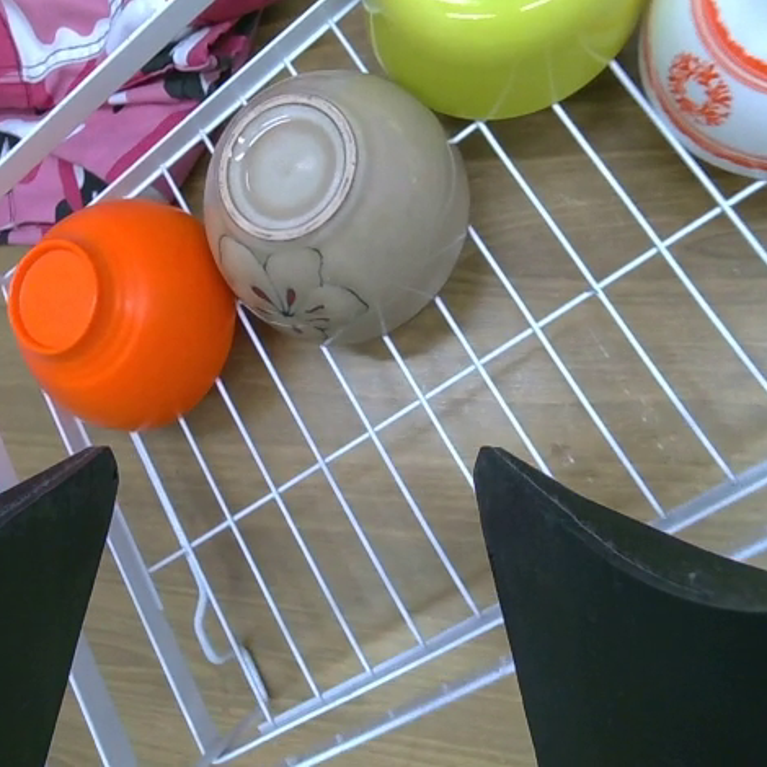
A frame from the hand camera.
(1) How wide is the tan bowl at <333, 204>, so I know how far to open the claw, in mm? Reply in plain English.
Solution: To grasp the tan bowl at <333, 204>, the gripper must open about 101 millimetres.
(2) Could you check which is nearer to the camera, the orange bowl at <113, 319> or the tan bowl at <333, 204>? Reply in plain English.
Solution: Comparing the orange bowl at <113, 319> with the tan bowl at <333, 204>, the nearer to the camera is the tan bowl.
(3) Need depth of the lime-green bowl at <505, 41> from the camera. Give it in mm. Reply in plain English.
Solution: The z-distance from the camera to the lime-green bowl at <505, 41> is 223 millimetres.
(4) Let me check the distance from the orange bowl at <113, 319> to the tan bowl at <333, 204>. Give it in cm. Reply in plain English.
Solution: The distance of the orange bowl at <113, 319> from the tan bowl at <333, 204> is about 10.4 centimetres.
